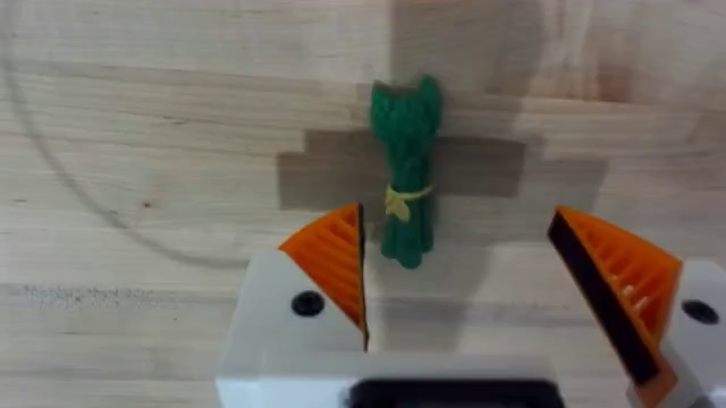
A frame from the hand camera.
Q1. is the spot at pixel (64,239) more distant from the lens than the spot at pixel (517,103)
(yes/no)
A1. yes

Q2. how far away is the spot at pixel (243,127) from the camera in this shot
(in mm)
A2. about 212mm

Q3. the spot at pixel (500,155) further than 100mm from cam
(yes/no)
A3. yes

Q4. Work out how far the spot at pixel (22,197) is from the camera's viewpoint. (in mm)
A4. about 229mm

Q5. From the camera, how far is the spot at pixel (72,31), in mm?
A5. about 188mm

